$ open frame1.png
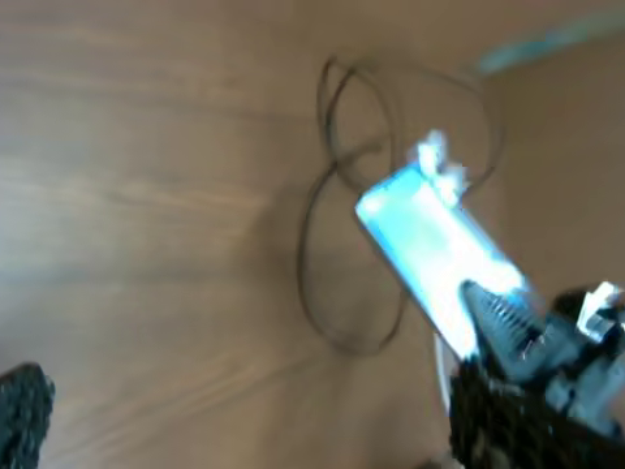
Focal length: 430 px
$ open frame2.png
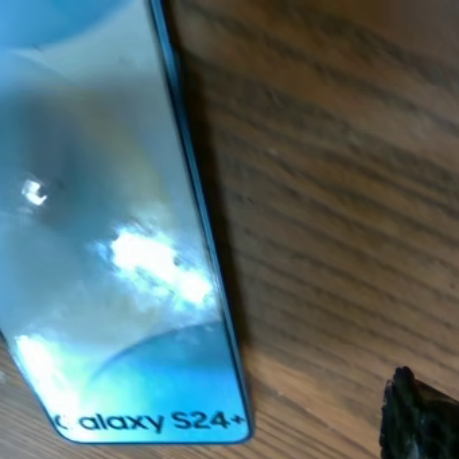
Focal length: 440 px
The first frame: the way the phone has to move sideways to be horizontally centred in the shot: left.
